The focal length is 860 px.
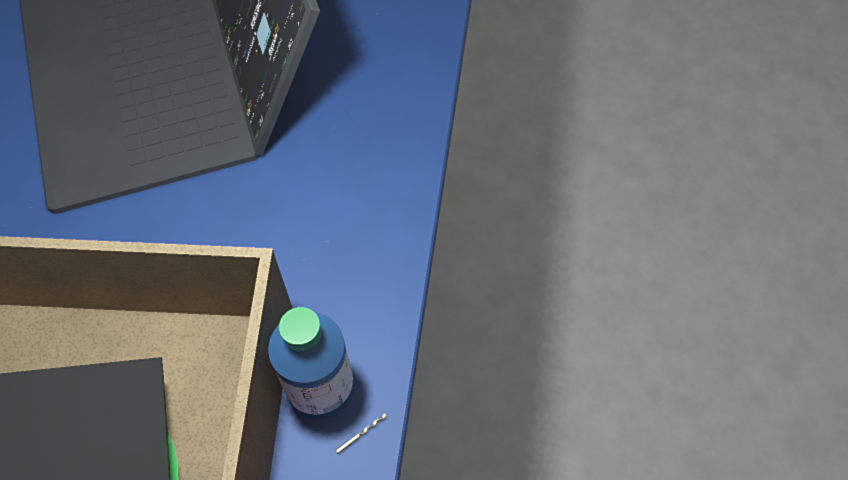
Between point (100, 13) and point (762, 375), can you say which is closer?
point (100, 13)

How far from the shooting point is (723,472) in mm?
1582

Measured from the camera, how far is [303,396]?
695mm

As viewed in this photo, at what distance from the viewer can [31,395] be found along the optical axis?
676mm

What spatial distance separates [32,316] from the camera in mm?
795

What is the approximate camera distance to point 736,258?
5.906 feet

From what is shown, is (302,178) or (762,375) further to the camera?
(762,375)

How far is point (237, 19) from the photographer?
0.899 m

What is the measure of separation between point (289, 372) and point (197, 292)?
14.1 cm

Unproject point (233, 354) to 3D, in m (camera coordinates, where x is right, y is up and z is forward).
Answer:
(-0.171, -0.103, 0.773)

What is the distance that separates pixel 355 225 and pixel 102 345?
0.256 m

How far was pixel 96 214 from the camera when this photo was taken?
0.852 m

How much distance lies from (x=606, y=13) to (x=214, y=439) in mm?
1709

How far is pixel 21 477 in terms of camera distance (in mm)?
639

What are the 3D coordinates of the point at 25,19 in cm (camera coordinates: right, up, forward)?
(-44.6, 24.7, 96.6)

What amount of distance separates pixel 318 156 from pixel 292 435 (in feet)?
0.954

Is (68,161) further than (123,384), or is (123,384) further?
(68,161)
